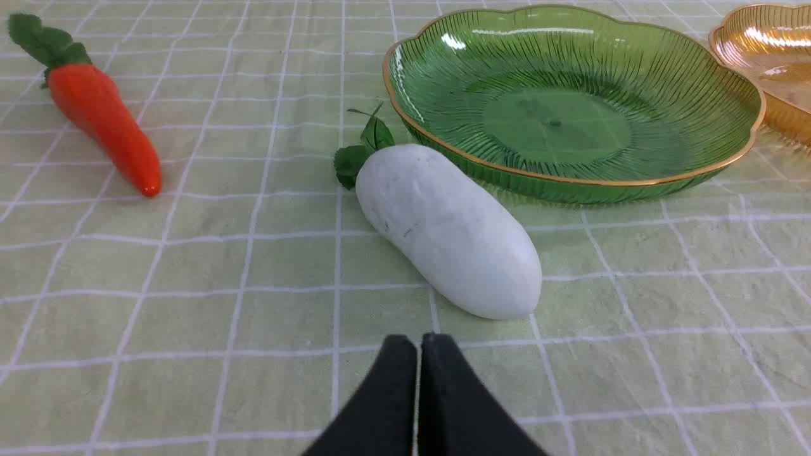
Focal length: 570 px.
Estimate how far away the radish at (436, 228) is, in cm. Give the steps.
Actual size ≈ 5.0 cm
Edge pixels: (407, 258), (479, 186)
Size in pixels = sqrt((479 - 407)^2 + (258 - 186)^2) = 102 px
Depth = focal length * actual size / size in pixels = 570 * 5.0 / 102 = 27.9 cm
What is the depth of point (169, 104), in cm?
42.5
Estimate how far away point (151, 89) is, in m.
0.44
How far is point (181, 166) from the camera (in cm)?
36.6
